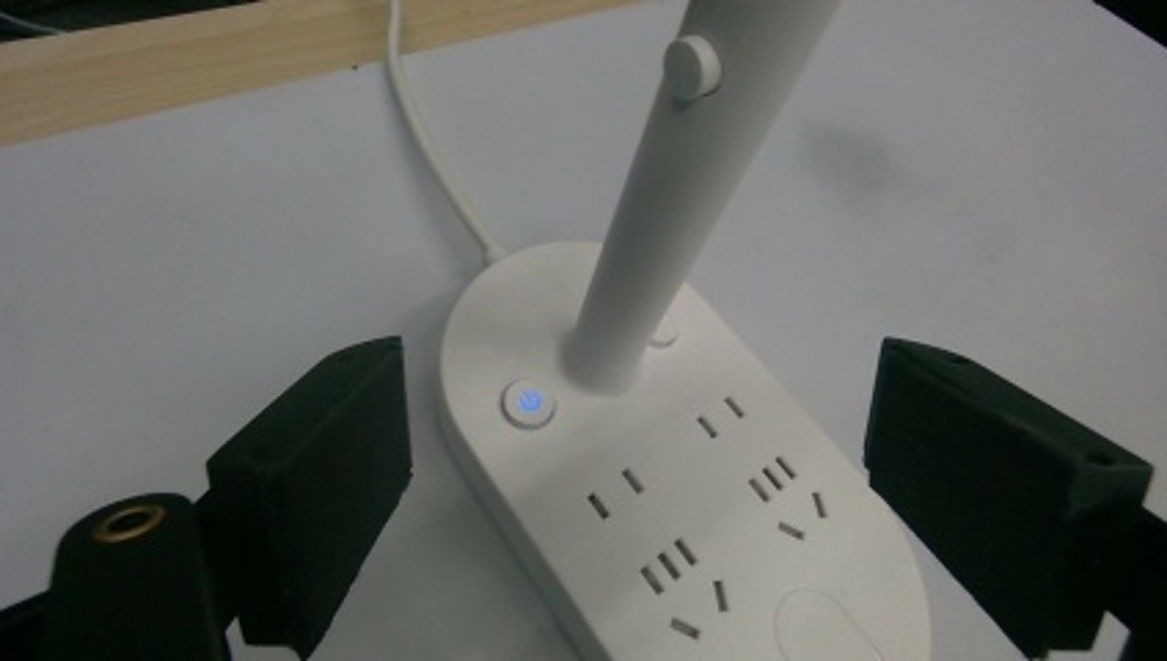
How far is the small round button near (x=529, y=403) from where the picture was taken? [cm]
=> 17.7 centimetres, roughly.
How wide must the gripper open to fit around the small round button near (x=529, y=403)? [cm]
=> Best guess: 1.5 centimetres.
